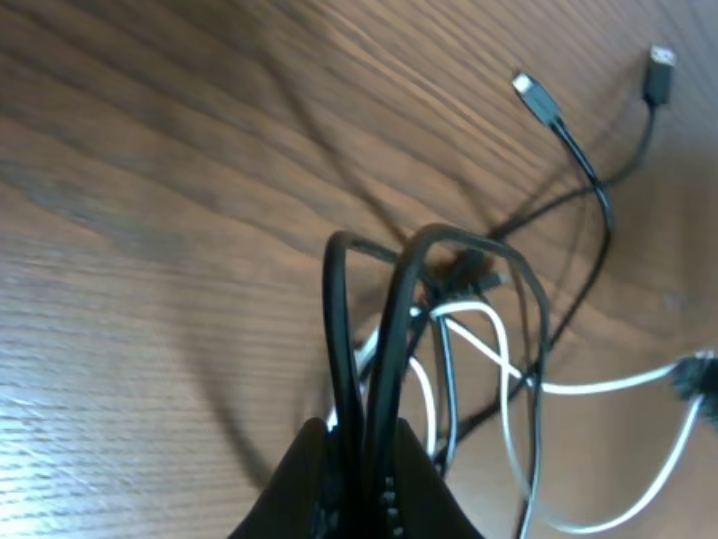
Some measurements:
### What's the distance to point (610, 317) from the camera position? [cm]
About 34.9 cm.

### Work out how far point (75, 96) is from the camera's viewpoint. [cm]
About 13.6 cm.

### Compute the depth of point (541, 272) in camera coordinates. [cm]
About 28.7 cm.

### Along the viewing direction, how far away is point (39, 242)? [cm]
About 13.8 cm.

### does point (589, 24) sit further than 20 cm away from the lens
Yes.

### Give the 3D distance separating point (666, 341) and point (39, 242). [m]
About 0.441 m.

